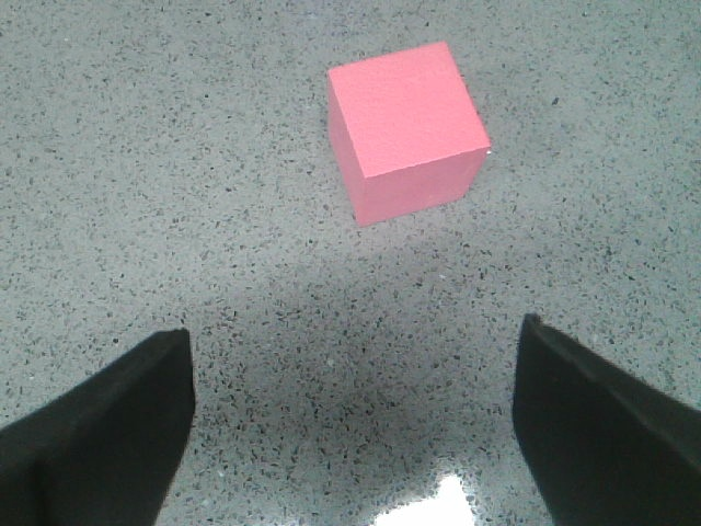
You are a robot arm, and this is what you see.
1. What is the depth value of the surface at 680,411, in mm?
78mm.
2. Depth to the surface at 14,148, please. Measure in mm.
295mm.
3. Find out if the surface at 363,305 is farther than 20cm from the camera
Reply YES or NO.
YES.
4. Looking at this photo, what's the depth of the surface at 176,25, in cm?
33cm.
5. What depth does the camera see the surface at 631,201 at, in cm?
29cm.
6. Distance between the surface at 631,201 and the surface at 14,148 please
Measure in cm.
34cm.
